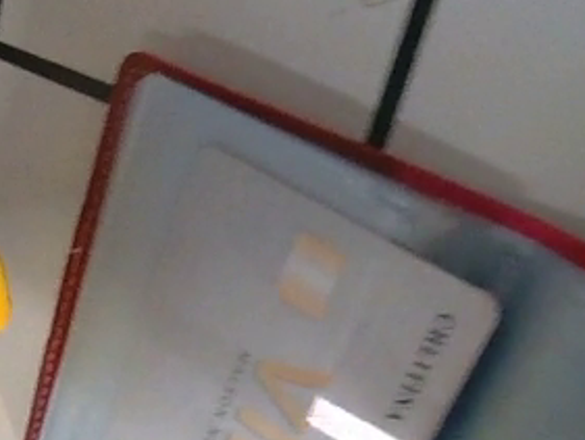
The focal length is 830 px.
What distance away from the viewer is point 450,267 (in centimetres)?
11.6

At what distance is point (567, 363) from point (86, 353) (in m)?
0.088

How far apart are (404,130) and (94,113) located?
68 mm

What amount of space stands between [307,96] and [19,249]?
80mm

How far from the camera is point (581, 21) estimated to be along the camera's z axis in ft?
0.384

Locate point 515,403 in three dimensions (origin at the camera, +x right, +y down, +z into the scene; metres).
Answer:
(0.030, 0.025, 0.111)

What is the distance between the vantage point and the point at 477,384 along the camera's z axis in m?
0.114

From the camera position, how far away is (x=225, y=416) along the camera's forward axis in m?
0.135

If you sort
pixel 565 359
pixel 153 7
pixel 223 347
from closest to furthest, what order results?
pixel 565 359 < pixel 223 347 < pixel 153 7

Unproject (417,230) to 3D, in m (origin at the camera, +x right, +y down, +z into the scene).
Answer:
(0.017, 0.002, 0.117)

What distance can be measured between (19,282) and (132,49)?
0.195ft

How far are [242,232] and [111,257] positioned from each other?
31mm

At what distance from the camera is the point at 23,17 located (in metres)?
0.179

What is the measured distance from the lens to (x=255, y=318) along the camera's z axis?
13.1cm

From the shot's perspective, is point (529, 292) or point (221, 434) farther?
point (221, 434)

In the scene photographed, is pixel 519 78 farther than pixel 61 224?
No

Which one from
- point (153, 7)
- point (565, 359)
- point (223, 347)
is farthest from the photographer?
point (153, 7)

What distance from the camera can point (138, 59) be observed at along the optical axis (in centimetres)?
16.0

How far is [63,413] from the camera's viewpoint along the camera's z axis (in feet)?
0.519

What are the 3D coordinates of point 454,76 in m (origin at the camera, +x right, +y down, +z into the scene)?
(0.023, -0.021, 0.127)

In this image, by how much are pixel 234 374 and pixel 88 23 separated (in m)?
0.080

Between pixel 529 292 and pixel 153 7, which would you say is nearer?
pixel 529 292

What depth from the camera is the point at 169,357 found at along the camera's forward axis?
141mm
